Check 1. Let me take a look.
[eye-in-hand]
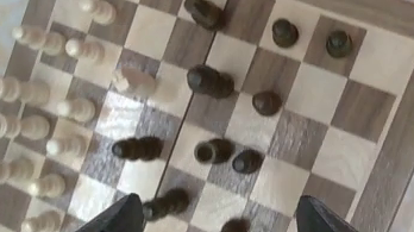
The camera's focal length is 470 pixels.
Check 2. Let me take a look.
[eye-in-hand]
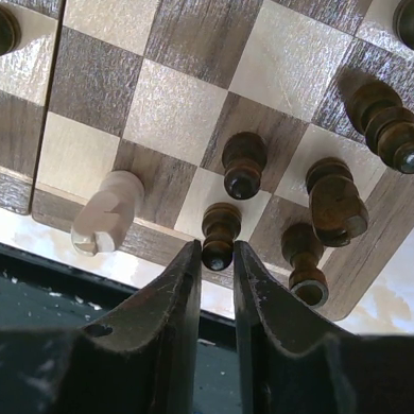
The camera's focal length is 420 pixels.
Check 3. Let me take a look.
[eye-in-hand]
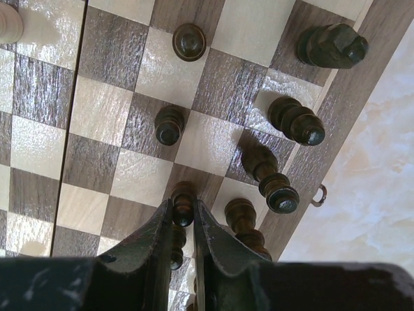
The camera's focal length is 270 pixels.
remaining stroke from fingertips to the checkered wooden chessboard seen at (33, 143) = 2.5 cm
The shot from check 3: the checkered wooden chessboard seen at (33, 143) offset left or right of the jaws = 8.1 cm left
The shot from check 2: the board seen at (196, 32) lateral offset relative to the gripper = 0.6 cm left
